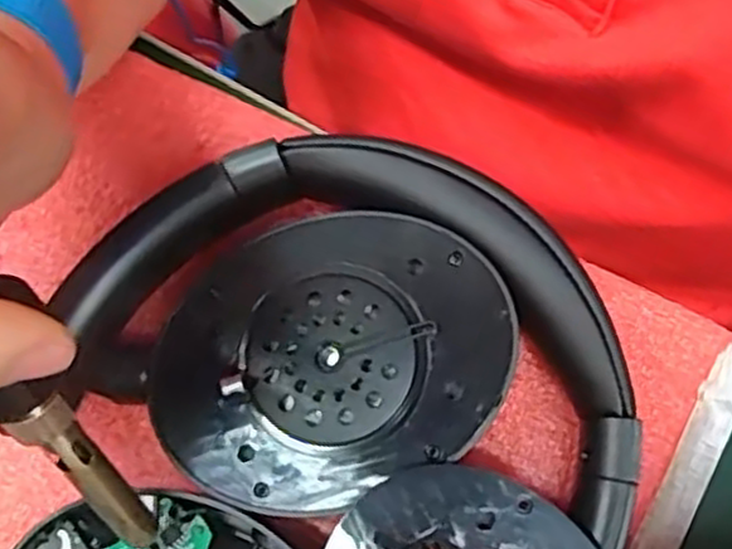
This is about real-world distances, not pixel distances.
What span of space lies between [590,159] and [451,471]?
0.121m

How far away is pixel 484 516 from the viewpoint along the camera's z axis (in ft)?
0.624

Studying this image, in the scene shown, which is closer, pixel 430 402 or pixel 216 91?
pixel 430 402

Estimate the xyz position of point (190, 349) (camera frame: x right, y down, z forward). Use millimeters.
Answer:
(-44, 19, 213)

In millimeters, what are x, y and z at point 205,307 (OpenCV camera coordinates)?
(-40, 8, 215)

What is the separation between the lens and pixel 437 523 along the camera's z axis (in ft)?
0.627

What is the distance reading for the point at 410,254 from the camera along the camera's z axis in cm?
21.0

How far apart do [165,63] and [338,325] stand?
0.378 ft

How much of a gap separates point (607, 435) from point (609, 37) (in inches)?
3.99

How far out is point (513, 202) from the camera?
21.2 cm

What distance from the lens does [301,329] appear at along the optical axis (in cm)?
20.9

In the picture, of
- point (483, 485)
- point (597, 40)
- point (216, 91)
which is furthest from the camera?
point (216, 91)

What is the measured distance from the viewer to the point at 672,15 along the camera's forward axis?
193 millimetres

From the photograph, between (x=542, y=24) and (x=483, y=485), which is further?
(x=542, y=24)

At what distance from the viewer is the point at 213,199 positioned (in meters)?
0.227

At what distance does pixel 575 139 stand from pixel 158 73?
0.134 metres

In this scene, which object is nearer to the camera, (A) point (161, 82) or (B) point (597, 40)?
(B) point (597, 40)

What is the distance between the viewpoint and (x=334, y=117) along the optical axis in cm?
40.6

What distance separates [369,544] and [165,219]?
0.327ft

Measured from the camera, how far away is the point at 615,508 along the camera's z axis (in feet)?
0.632

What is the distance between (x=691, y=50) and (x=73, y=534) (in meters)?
0.190

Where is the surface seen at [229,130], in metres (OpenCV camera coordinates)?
(-0.041, -0.044, 0.259)

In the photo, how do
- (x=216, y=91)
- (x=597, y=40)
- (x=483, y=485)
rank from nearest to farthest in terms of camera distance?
(x=483, y=485), (x=597, y=40), (x=216, y=91)
